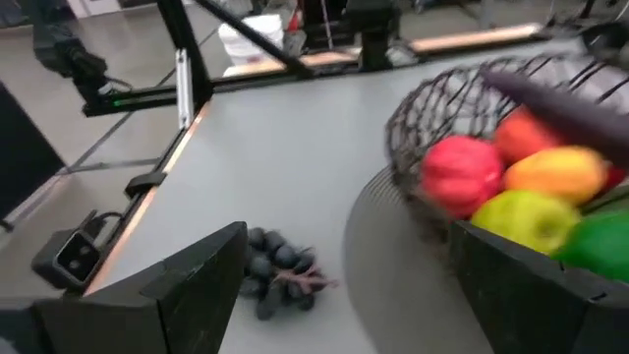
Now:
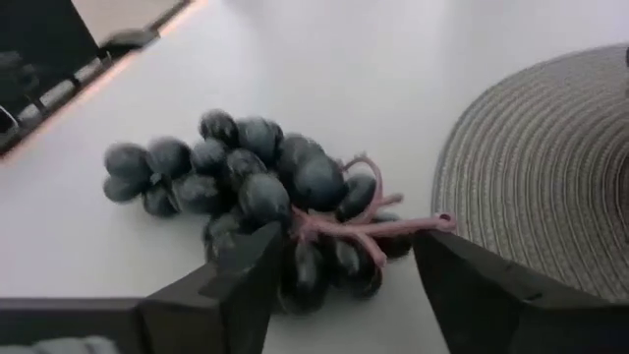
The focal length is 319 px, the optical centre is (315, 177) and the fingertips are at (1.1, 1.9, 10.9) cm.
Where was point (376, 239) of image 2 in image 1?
[310, 283]
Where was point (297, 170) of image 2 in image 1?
[275, 251]
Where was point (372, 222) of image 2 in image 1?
[308, 276]
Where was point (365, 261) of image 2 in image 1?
[300, 293]
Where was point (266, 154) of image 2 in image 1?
[259, 243]
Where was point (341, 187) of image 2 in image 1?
[296, 258]
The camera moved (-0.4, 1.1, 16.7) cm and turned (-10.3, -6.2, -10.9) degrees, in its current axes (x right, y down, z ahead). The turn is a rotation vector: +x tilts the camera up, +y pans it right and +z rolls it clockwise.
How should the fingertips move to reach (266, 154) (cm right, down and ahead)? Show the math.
In image 1: (259, 243)
Lens distortion: small, but the parallax is too slight for a reliable depth
Depth ≈ 13.3 cm
Right of the camera = (x − centre x) × depth / focal length = (266 − 315) × 13.3 / 319 = -2.0 cm
Down from the camera = (y − centre y) × depth / focal length = (154 − 177) × 13.3 / 319 = -1.0 cm
From the fingertips = (right, down, depth) − fingertips = (-2.0, -1.0, 13.3) − (1.1, 1.9, 10.9) = (-3.1, -2.9, 2.4) cm
Between the fingers? no
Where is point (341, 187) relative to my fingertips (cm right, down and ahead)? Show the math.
In image 1: (296, 258)
Lens distortion: small
Corrected for the turn = (296, 258) rotated by (10.3, 6.2, 10.9) degrees = (321, 198)
Parallax in x = 321 − 341 = -20 px
Pixels from centre = 321 − 315 = 6 px
Depth = (focal length × move right − pixels from centre × move ahead) / parallax = (319 × (-0.4) − 6 × 16.7) / (-20) = (-127.6 − 100.2) / (-20) = -227.8 / (-20) = 11.4 cm
Right of the camera = (x − centre x) × depth / focal length = (341 − 315) × 11.4 / 319 = 0.9 cm
Down from the camera = (y − centre y) × depth / focal length = (187 − 177) × 11.4 / 319 = 0.4 cm
From the fingertips = (right, down, depth) − fingertips = (0.9, 0.4, 11.4) − (1.1, 1.9, 10.9) = (-0.2, -1.5, 0.5) cm
Between the fingers? maybe
